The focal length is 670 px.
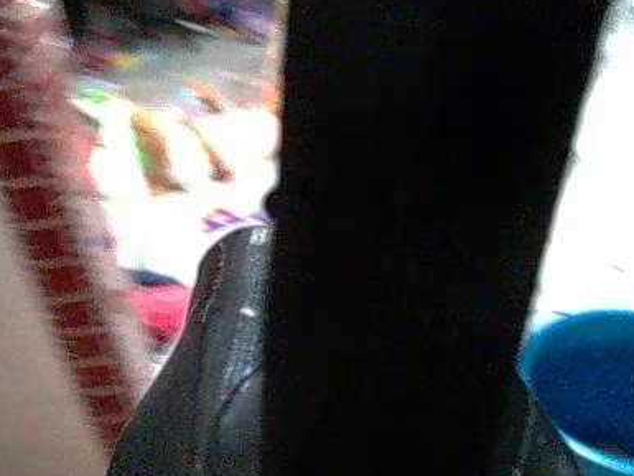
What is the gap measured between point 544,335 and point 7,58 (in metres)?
0.723

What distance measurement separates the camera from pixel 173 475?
6.0 cm

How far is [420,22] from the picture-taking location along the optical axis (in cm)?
5.2

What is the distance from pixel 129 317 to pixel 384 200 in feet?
2.737

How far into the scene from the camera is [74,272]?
744 millimetres

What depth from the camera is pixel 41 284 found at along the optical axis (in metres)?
0.749

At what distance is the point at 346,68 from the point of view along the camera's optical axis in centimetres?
5.4

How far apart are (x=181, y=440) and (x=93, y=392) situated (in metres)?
0.843

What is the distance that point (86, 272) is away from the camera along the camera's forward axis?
0.745 metres

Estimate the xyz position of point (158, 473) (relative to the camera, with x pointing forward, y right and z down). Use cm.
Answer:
(6.0, -1.5, 2.2)

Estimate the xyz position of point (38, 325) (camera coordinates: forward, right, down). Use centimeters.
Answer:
(78.0, -33.5, 10.5)

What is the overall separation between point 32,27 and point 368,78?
66.4 centimetres

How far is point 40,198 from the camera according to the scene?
0.692 m

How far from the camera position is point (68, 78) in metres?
0.737

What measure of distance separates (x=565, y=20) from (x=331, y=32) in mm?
18

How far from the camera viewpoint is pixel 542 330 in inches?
35.52

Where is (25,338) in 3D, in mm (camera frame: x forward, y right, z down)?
(788, -355, 122)
